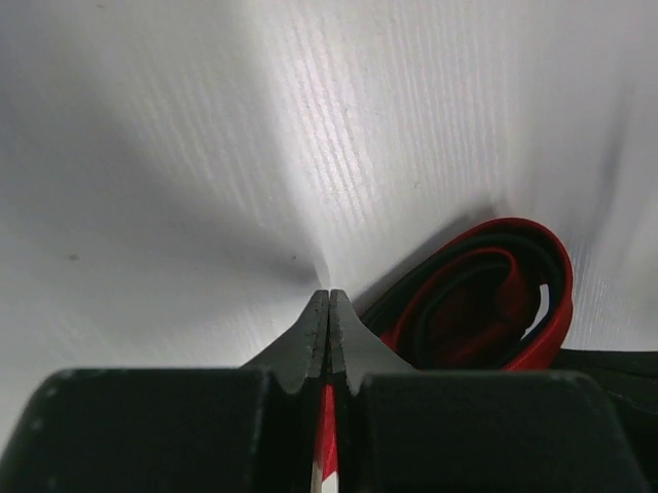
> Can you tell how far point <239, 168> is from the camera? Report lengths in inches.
Close to 5.0 in.
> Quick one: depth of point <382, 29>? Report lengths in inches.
4.9 in or so.
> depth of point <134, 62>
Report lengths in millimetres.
It's roughly 104 mm from the lens.
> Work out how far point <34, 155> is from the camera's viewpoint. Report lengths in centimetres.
Roughly 10.4 cm.
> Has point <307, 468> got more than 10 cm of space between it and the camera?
Nope.
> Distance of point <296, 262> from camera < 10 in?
Yep.
